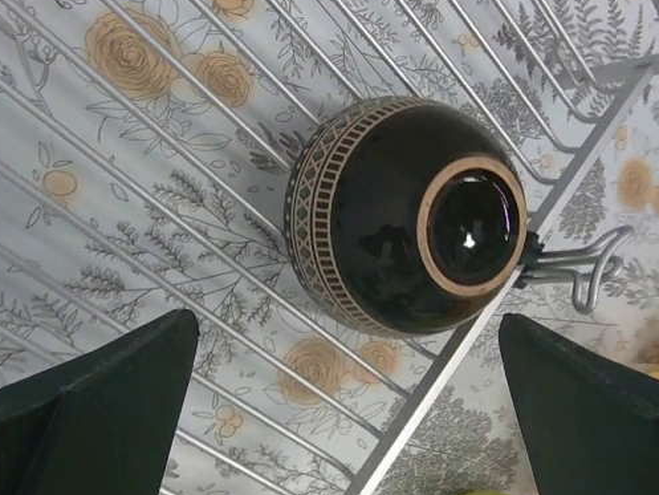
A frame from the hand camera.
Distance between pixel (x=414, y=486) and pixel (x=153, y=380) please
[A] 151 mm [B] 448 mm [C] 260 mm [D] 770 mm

[C] 260 mm

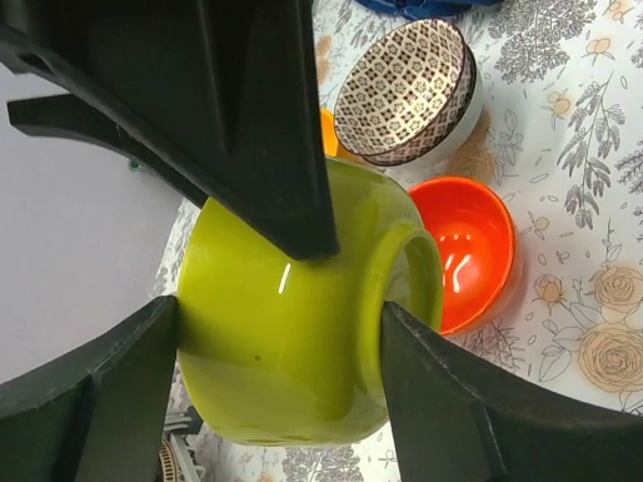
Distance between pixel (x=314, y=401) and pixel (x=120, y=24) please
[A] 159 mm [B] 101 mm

[B] 101 mm

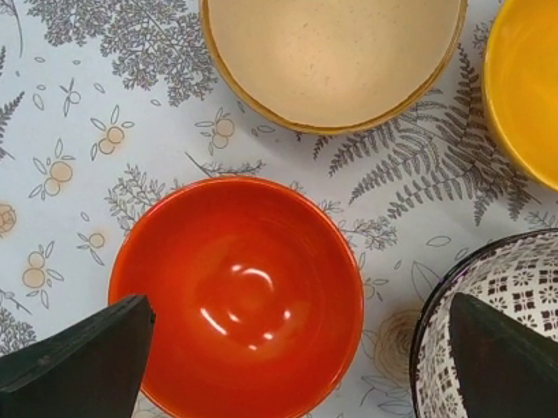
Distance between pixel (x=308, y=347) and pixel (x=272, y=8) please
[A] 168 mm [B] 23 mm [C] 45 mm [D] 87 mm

[A] 168 mm

